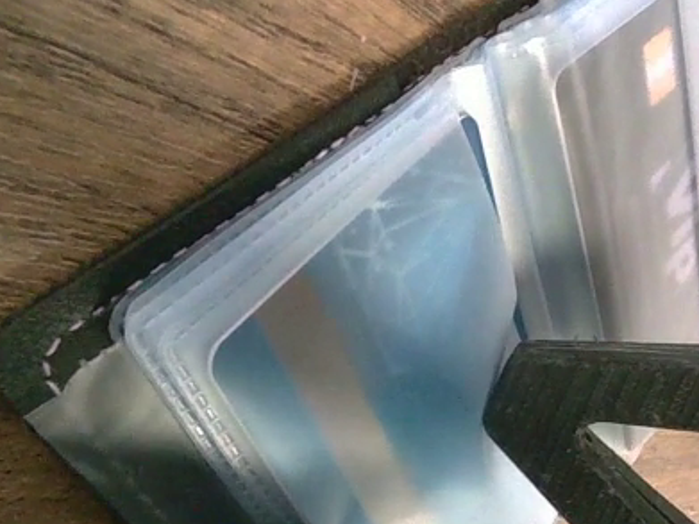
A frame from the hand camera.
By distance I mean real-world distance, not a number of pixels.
spatial distance pixel (x=211, y=190) to pixel (x=413, y=6): 39 millimetres.
measured depth of pixel (x=510, y=519): 120 millimetres.
depth at pixel (x=547, y=0): 107 millimetres.
